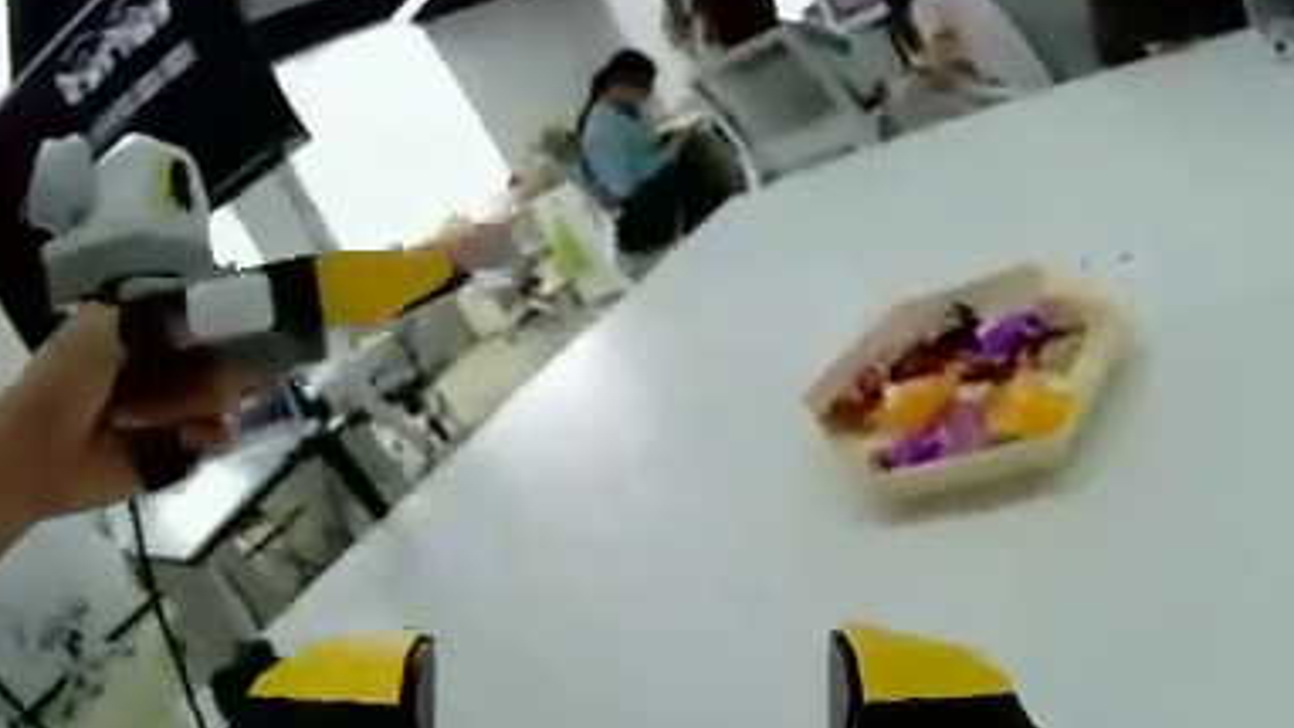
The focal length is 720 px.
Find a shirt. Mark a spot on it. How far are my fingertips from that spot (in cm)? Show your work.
Where the fingertips would meet: pixel (691, 596), depth ≈ 12.8 cm
Shirt: pixel (624, 150), depth ≈ 268.7 cm
Ahead = object depth − fingertip depth = 268.7 − 12.8 = 255.9 cm
Right of the fingertips ≈ -3.8 cm
Down from the fingertips ≈ -63.8 cm
Total distance = √(ahead² + right² + down²) = √(255.9² + (-3.8)² + (-63.8)²) = 263.8 cm
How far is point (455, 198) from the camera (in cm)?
506.7
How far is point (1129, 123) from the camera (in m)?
0.633
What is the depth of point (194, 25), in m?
0.723
